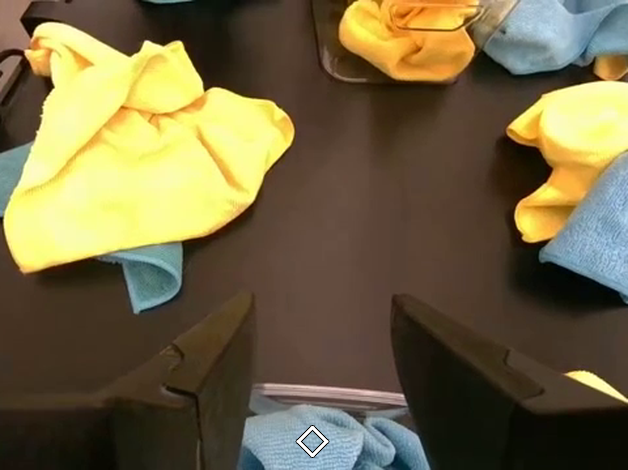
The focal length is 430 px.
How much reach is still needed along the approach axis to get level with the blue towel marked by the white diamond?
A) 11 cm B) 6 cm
B
